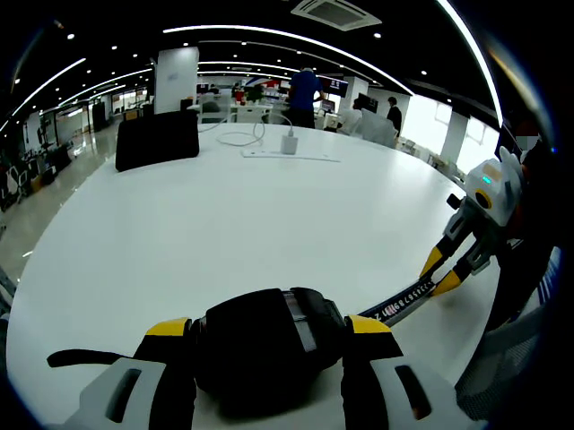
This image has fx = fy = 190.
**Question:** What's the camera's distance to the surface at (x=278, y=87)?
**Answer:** 498.8 cm

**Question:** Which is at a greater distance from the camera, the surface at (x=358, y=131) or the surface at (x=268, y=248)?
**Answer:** the surface at (x=358, y=131)

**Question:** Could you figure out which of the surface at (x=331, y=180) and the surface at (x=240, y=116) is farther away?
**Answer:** the surface at (x=240, y=116)

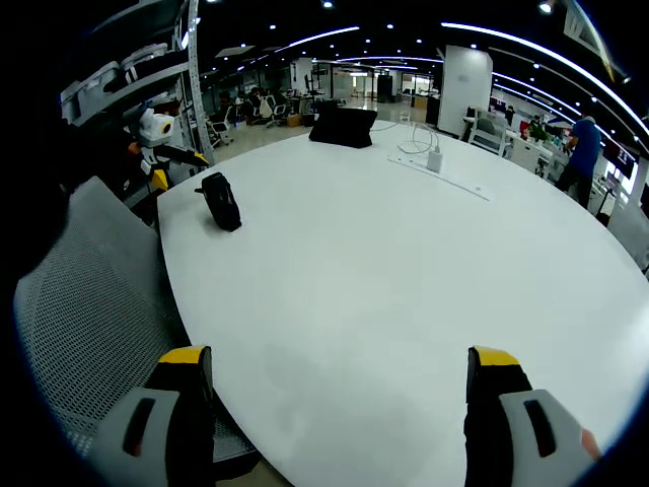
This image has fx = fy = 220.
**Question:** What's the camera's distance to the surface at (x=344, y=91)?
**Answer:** 480.5 cm

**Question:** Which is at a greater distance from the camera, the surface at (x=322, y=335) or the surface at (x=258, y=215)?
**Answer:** the surface at (x=258, y=215)

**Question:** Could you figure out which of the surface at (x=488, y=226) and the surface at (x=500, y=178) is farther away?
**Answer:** the surface at (x=500, y=178)

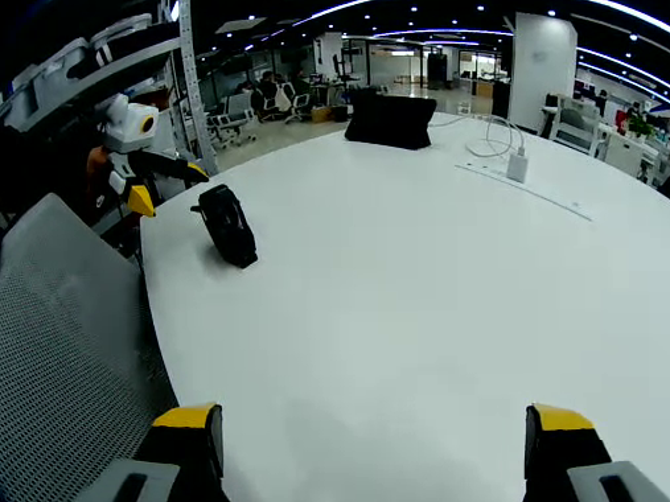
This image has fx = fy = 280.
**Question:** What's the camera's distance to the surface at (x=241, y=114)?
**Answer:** 400.7 cm

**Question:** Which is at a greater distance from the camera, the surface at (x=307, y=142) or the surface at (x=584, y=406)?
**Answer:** the surface at (x=307, y=142)

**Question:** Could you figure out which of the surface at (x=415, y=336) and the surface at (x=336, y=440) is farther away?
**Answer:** the surface at (x=415, y=336)

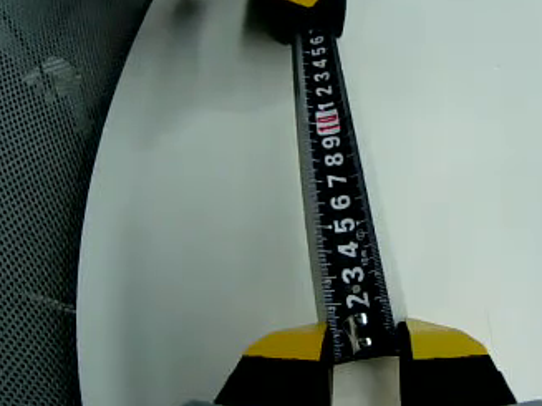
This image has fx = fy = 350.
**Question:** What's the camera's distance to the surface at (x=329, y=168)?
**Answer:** 14.5 cm

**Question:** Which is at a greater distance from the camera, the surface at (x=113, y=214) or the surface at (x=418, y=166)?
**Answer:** the surface at (x=113, y=214)

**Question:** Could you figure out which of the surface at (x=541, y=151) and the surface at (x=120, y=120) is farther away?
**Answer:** the surface at (x=120, y=120)

